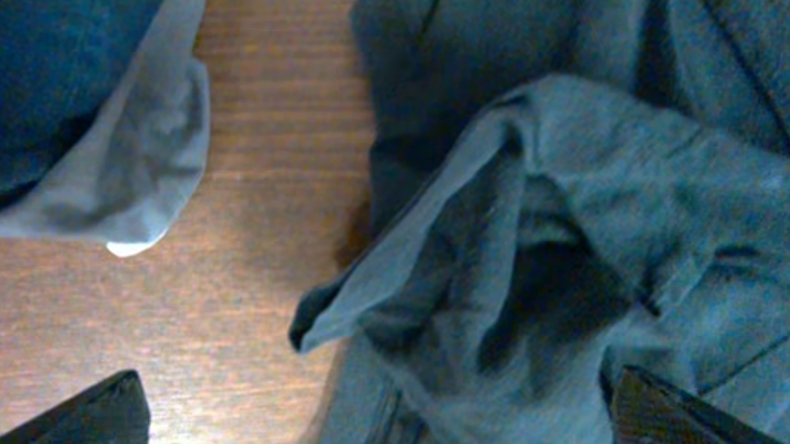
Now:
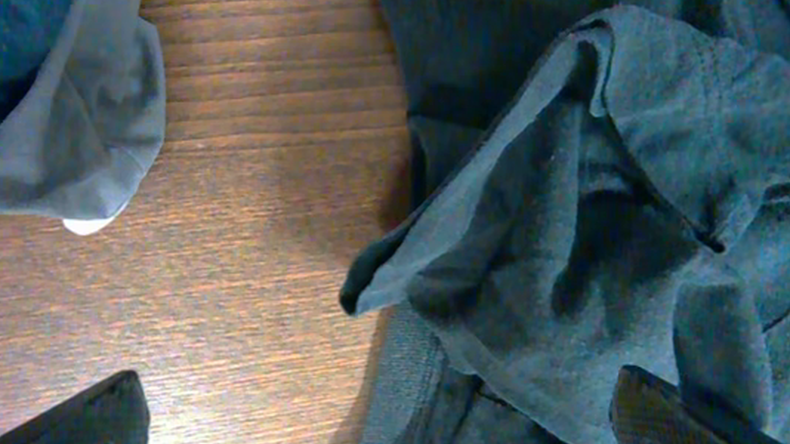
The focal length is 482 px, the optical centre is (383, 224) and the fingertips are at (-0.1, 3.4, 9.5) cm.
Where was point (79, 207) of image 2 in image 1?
[125, 234]
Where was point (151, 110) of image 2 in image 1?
[195, 142]
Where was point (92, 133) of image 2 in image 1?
[142, 165]
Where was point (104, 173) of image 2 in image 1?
[150, 202]
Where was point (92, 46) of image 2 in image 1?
[149, 83]
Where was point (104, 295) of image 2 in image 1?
[137, 313]
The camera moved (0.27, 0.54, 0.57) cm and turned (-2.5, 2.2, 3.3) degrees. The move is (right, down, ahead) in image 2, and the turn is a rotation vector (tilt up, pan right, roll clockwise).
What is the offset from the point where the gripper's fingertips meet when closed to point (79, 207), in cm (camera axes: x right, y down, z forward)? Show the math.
In image 1: (125, 234)
Lens distortion: small, but the shift is too small to rely on once the turn is undone
Estimated depth ≈ 12.6 cm
Right of the camera = (x − centre x) × depth ÷ focal length = (79 − 383) × 12.6 ÷ 482 = -7.9 cm
Down from the camera = (y − centre y) × depth ÷ focal length = (207 − 224) × 12.6 ÷ 482 = -0.4 cm
Offset = (right, down, depth) − fingertips = (-7.9, -0.4, 12.6) − (-0.1, 3.4, 9.5) = (-7.8, -3.8, 3.1) cm
Would the fingertips close on that exact spot? no
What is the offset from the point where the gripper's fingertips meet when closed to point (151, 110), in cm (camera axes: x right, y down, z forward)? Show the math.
In image 1: (195, 142)
Lens distortion: small
Without the rotation = (195, 142) rotated by (2.5, -2.2, -3.3) degrees = (167, 130)
Parallax in y = 130 − 110 = 20 px
Pixels from centre = 130 − 224 = -94 px
Depth = (focal length × move down − pixels from centre × move ahead) ÷ parallax = (482 × 0.54 − (-94) × 0.57) ÷ 20 = (260.28 − (-53.58)) ÷ 20 = 313.86 ÷ 20 = 15.7 cm
Right of the camera = (x − centre x) × depth ÷ focal length = (151 − 383) × 15.7 ÷ 482 = -7.6 cm
Down from the camera = (y − centre y) × depth ÷ focal length = (110 − 224) × 15.7 ÷ 482 = -3.7 cm
Offset = (right, down, depth) − fingertips = (-7.6, -3.7, 15.7) − (-0.1, 3.4, 9.5) = (-7.5, -7.1, 6.2) cm
Would the fingertips close on that exact spot? no
